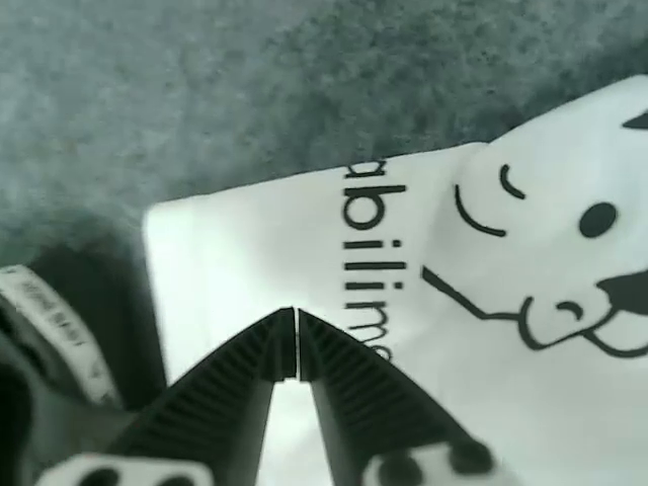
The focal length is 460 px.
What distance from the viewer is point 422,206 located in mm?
163

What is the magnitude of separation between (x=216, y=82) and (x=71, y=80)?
5.6 cm

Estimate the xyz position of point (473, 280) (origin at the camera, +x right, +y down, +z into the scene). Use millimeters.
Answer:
(57, 14, 166)

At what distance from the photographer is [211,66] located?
16.7 cm

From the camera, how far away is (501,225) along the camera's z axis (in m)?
0.160

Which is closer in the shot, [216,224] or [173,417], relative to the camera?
[173,417]

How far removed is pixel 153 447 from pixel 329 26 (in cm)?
13.7

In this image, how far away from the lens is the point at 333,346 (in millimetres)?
116

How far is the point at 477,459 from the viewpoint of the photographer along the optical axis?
3.01 inches

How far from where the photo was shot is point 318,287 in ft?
0.562

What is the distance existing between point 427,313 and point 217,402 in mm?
97

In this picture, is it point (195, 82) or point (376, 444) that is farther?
point (195, 82)

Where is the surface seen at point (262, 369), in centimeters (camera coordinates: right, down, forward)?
(-1.2, 3.0, 10.9)

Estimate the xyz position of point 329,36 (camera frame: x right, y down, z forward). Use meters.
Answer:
(0.006, -0.070, 0.159)

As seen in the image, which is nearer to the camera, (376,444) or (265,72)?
(376,444)

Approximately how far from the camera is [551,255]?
158 millimetres

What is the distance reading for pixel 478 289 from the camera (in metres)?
0.165

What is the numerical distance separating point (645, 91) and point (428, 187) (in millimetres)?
71

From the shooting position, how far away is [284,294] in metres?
0.173

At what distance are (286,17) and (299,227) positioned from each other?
0.237 ft
